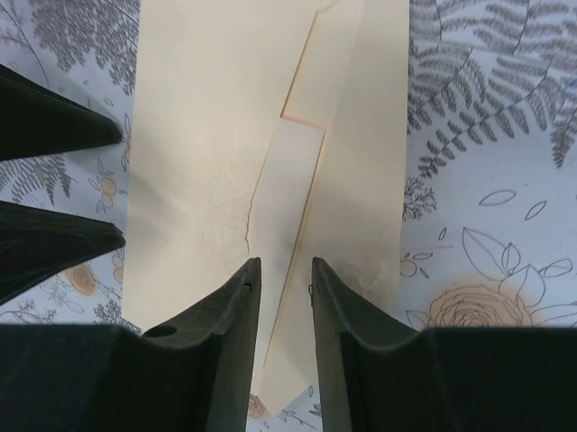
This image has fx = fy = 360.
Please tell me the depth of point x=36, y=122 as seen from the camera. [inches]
Roughly 7.0 inches.
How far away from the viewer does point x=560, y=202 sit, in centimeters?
Looks like 12.7 centimeters.
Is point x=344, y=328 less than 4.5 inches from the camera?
yes
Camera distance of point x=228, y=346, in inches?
I'd estimate 2.8 inches.
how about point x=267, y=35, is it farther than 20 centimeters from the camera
no
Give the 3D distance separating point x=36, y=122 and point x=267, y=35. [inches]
Around 5.0 inches, point to point.
